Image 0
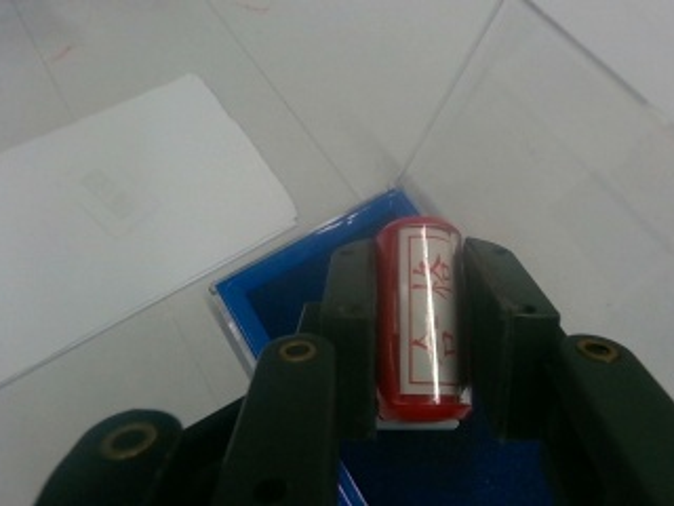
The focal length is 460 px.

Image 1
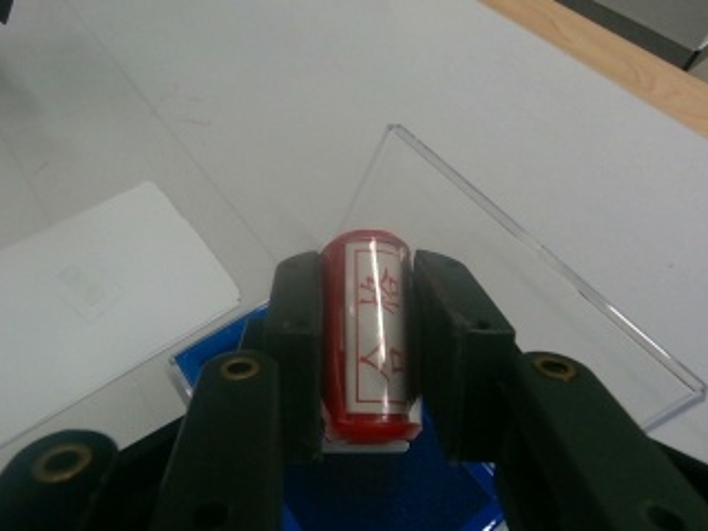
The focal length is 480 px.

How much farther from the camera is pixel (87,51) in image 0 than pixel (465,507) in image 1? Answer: 6.3 centimetres.
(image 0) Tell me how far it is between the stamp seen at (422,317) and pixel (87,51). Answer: 25.0 centimetres.
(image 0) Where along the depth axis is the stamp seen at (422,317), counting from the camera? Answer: 8.6 centimetres.
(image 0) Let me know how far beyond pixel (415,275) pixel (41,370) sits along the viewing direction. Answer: 8.7 centimetres.
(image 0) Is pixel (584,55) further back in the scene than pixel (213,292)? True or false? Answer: True.
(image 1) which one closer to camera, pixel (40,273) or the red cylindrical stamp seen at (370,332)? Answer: The red cylindrical stamp seen at (370,332).
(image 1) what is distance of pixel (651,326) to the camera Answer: 25.9 centimetres.
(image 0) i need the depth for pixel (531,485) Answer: 14.0 centimetres.
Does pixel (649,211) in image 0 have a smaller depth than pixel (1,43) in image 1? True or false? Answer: True.
